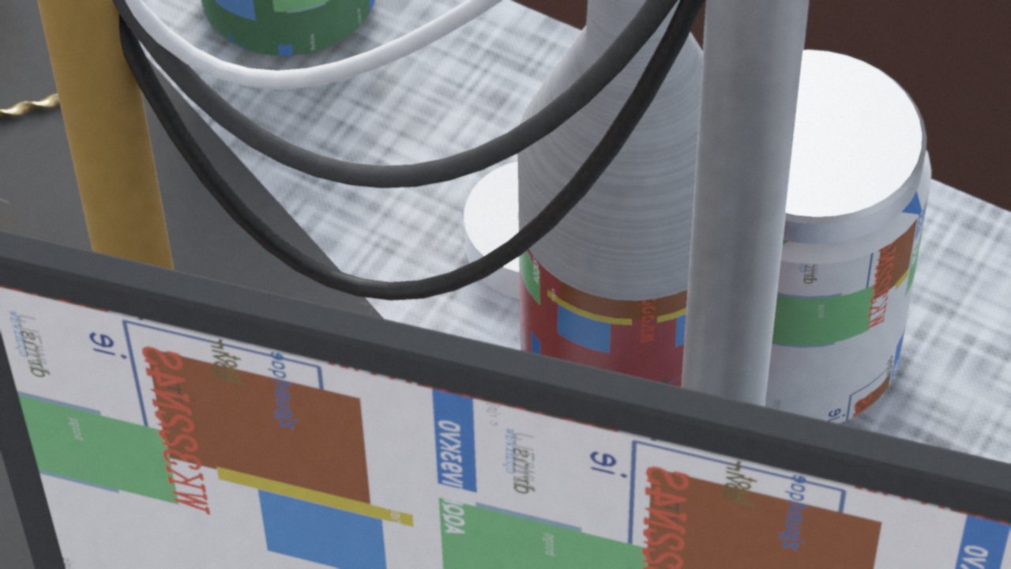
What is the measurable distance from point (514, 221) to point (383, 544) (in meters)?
0.498

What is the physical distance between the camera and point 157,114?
801mm

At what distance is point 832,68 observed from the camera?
3.215 feet

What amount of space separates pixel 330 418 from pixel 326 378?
0.56 inches

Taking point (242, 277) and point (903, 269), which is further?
point (242, 277)

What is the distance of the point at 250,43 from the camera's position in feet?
3.780

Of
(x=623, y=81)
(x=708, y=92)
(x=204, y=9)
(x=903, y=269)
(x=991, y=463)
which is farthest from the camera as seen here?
(x=204, y=9)

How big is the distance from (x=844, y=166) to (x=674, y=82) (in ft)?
0.430

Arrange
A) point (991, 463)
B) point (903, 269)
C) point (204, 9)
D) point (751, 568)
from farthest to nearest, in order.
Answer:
point (204, 9) > point (903, 269) > point (751, 568) > point (991, 463)

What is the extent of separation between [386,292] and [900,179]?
8.30 inches

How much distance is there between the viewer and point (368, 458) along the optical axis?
0.566 meters

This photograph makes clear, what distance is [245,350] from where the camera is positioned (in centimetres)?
54.7

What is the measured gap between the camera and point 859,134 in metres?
0.961

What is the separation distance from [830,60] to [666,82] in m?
0.159

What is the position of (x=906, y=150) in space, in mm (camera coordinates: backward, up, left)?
(-956, 47, -142)

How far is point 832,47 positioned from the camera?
4.919 ft

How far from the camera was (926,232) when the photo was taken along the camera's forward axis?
3.606ft

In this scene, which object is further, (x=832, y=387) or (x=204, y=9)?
(x=204, y=9)

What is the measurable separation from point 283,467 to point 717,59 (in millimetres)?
183

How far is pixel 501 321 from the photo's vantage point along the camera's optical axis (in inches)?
42.32

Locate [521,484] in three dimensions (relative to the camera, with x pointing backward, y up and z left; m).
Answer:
(-0.557, -0.041, -0.003)

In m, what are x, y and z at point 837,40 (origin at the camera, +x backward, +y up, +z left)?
(-1.493, 0.134, -0.183)

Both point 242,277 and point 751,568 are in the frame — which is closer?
point 751,568
